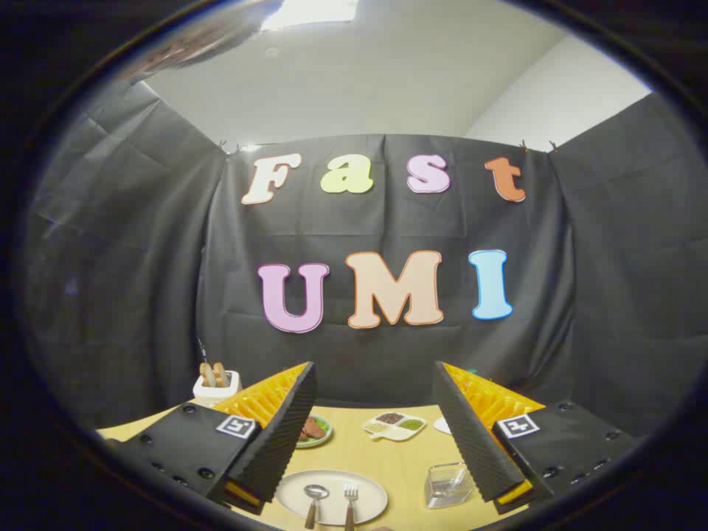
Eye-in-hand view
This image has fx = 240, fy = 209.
Depth comparison between the spot at pixel (418, 262) and the small green dish at pixel (316, 430): which is farther?
spot at pixel (418, 262)

Estimate the camera's range to the white divided dish at pixel (394, 425). Give it in m. Number only.
0.560

depth of the white toaster at pixel (216, 389)
Give it in m. Number only.
0.500

Work out how far the spot at pixel (223, 345) is from the camera's viewpoint. Give it in m. Number only.
0.888

Along the viewing direction, how far away is the spot at pixel (242, 376), in m? Number only.
0.849

Camera-to-spot at pixel (404, 240) range, in m? Number only.
0.895

